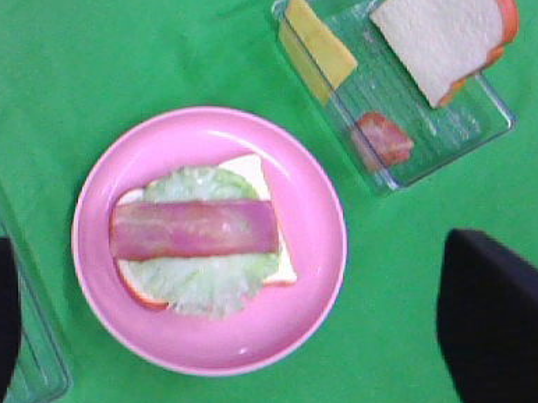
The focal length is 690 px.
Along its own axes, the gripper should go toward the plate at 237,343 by 1.2 centimeters to the right and 27.9 centimeters down.
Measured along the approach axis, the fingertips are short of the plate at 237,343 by 31.4 centimeters.
